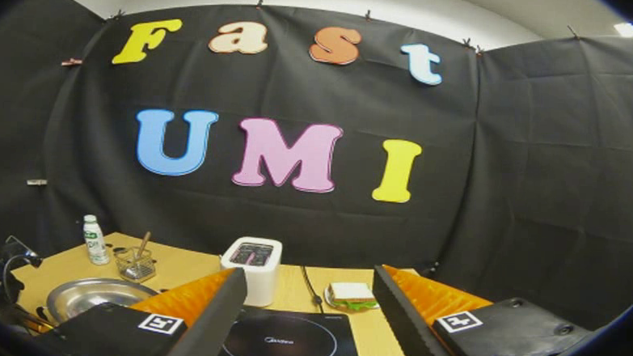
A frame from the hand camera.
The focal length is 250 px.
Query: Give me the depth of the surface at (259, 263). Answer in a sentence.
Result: Relative to the camera, the surface at (259, 263) sits at a depth of 52.4 cm.
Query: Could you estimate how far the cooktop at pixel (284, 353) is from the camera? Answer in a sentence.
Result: The z-distance from the camera to the cooktop at pixel (284, 353) is 31.7 cm.
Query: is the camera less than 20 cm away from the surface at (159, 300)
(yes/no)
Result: yes
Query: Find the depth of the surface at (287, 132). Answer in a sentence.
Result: The surface at (287, 132) has a depth from the camera of 82.5 cm.
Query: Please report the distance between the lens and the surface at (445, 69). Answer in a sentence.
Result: The depth of the surface at (445, 69) is 85.9 cm.
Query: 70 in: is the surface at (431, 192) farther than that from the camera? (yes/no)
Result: no
